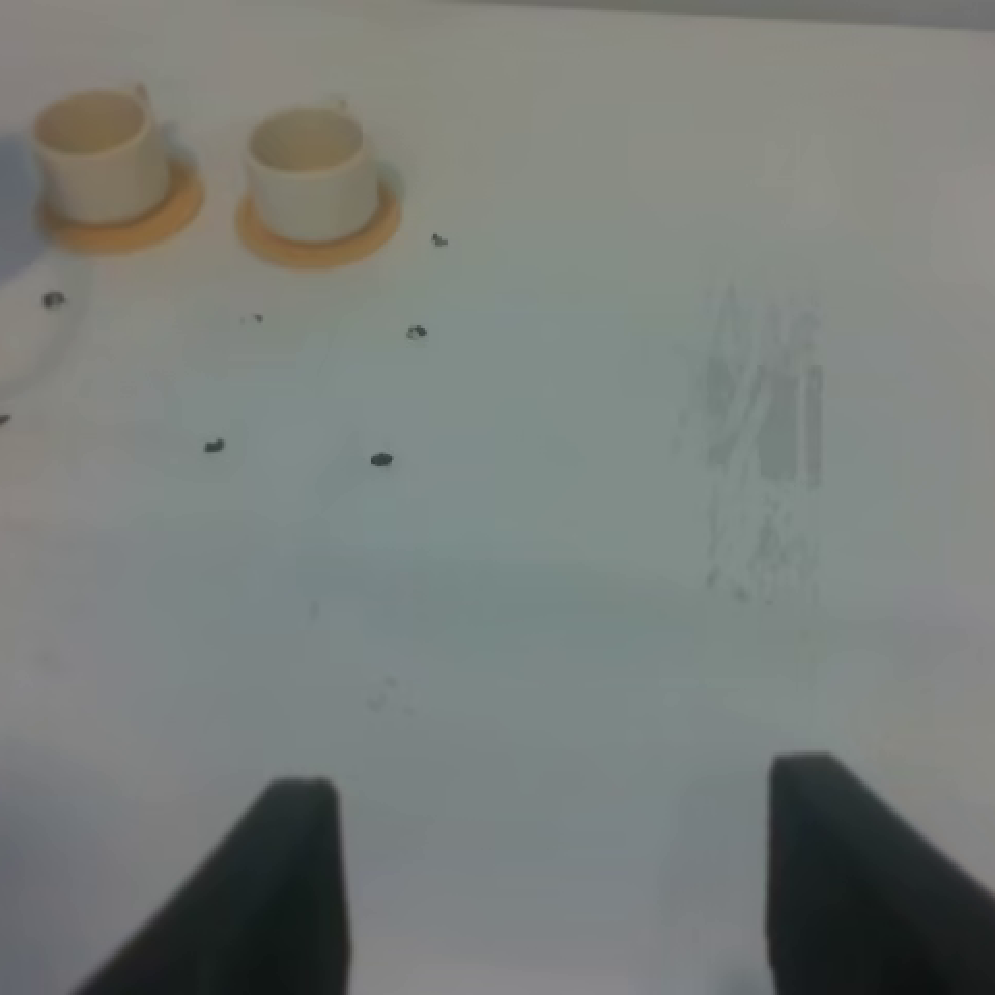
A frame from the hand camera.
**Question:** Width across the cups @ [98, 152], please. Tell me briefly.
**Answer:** 5.2 centimetres or so.

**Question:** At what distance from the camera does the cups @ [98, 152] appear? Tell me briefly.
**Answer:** The depth is 56.5 centimetres.

